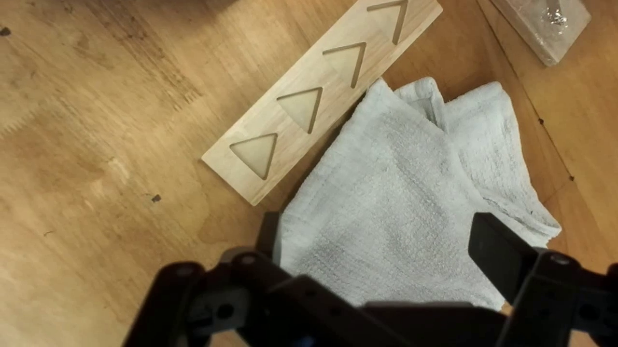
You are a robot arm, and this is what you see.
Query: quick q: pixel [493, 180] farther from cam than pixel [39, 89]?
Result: yes
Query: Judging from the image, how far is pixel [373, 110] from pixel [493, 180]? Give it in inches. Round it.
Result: 5
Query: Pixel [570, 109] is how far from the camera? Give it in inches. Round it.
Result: 13
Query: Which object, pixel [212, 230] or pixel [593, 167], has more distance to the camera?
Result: pixel [593, 167]
